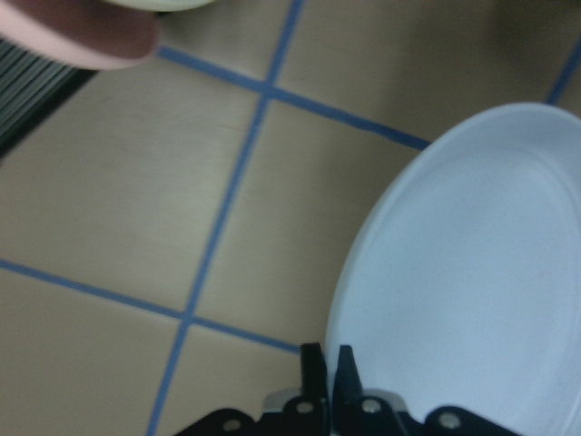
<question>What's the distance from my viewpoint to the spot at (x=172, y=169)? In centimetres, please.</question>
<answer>roughly 33.3 centimetres</answer>
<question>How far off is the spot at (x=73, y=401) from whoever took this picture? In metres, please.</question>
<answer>roughly 0.396 metres</answer>
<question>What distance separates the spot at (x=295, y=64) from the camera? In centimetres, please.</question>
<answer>roughly 30.5 centimetres</answer>
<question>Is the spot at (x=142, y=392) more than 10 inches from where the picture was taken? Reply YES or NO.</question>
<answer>YES</answer>
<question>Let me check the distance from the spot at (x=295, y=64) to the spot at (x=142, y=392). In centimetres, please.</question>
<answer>roughly 32.1 centimetres</answer>
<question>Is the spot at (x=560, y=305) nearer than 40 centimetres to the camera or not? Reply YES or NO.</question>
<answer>YES</answer>
